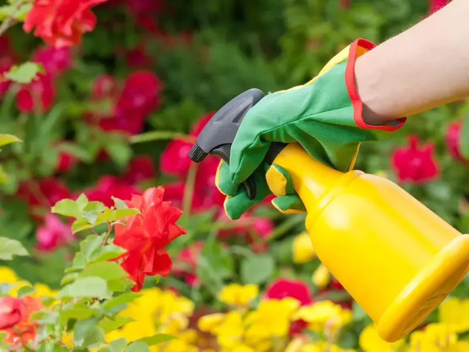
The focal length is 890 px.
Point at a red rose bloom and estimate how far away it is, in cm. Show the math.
Pixel: (148, 236)
Endpoints: (137, 290), (158, 187)
Size in pixels = √((158 − 137)² + (290 − 187)²) = 105 px
Real size ≈ 8.5 cm
Distance from the camera = focal length × real size ÷ size in pixels = 890 × 8.5 ÷ 105 = 72.0 cm
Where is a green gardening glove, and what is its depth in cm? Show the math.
Pixel: (305, 124)
Endpoints: (217, 182), (374, 46)
Size in pixels = √((374 − 217)² + (182 − 46)²) = 208 px
Real size ≈ 17.3 cm
Distance from the camera = focal length × real size ÷ size in pixels = 890 × 17.3 ÷ 208 = 74.0 cm
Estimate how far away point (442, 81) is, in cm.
65.7
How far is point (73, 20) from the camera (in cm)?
91.4
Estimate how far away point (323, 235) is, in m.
0.736
